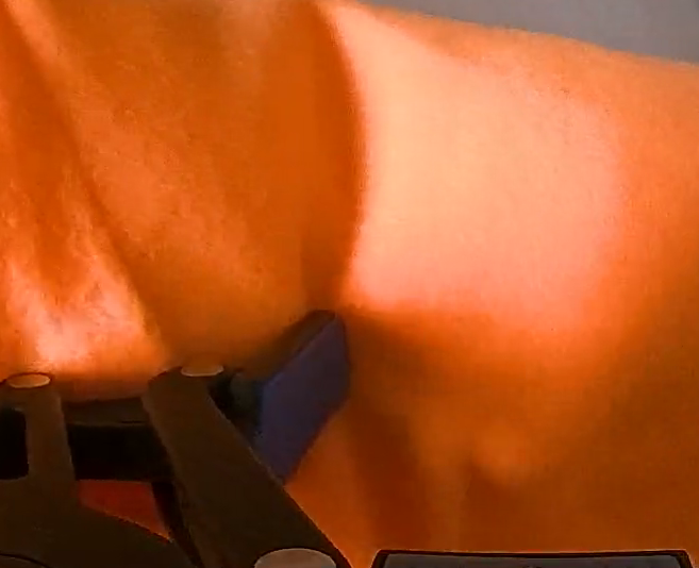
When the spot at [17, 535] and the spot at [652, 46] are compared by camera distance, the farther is the spot at [652, 46].
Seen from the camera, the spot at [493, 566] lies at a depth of 6.7 centimetres.
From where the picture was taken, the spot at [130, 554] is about 7.0 centimetres away.
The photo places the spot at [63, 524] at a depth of 7.4 centimetres.
